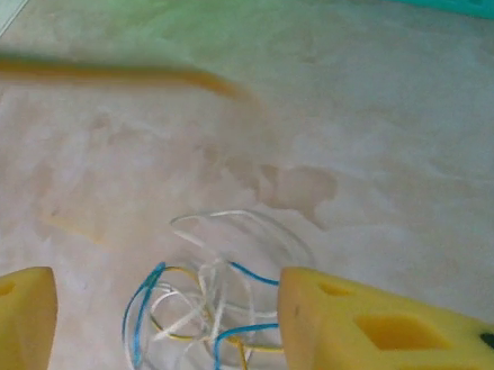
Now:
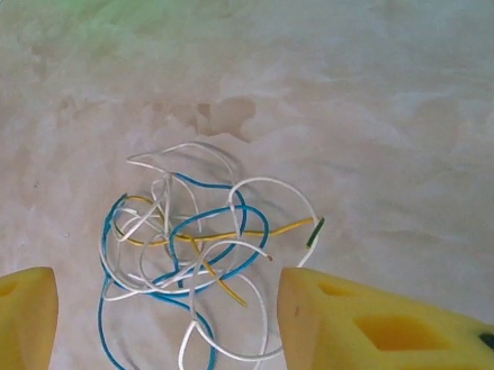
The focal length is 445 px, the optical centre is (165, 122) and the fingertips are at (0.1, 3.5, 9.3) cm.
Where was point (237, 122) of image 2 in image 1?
[312, 200]
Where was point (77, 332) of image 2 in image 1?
out of view
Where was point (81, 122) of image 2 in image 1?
[116, 149]
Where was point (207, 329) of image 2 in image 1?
out of view
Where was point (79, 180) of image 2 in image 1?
[106, 221]
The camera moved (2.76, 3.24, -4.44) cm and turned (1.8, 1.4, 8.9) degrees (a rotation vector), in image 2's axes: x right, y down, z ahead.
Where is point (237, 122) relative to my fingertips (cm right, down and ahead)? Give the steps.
In image 1: (312, 200)
Lens distortion: small
Without the rotation = (312, 200) rotated by (-1.8, -1.4, -8.9) degrees = (312, 191)
Shift in x = 312 - 237 = 75 px
Pixels from centre = 312 - 165 = 147 px
Depth = (focal length * move right - pixels from centre * move ahead) / shift = (445 * 2.76 - 147 * (-4.44)) / 75 = (1228.2 - (-652.68)) / 75 = 1880.88 / 75 = 25.1 cm
Right of the camera = (x - centre x) * depth / focal length = (237 - 165) * 25.1 / 445 = 4.1 cm
Down from the camera = (y - centre y) * depth / focal length = (122 - 122) * 25.1 / 445 = 0.0 cm
Offset = (right, down, depth) - fingertips = (4.1, 0.0, 25.1) - (0.1, 3.5, 9.3) = (4.0, -3.5, 15.8) cm
Between the fingers? no
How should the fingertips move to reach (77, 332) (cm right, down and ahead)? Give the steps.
In image 1: out of view, so can't triangulate
Estimated depth ~ 24.7 cm
Right of the camera ~ -5.0 cm
Down from the camera ~ 11.8 cm
Offset = (right, down, depth) - fingertips = (-5.0, 11.8, 24.7) - (0.1, 3.5, 9.3) = (-5.1, 8.3, 15.4) cm
Between the fingers? no
